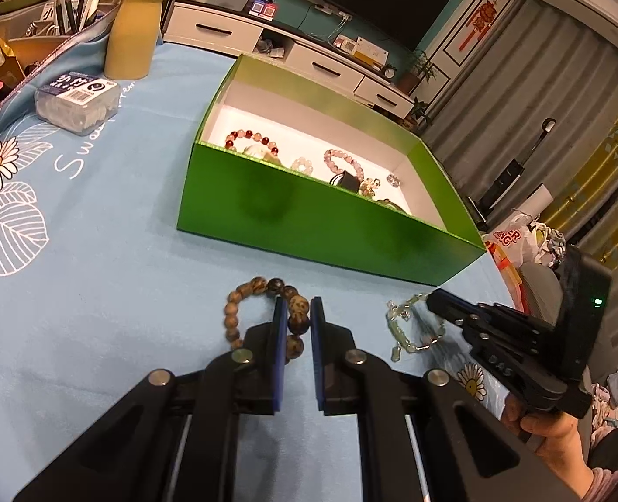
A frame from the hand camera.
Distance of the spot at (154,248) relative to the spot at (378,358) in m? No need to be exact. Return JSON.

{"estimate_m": 0.15}

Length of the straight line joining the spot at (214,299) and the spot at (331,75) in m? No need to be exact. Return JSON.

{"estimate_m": 2.00}

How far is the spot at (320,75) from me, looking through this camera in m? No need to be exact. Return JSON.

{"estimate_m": 1.64}

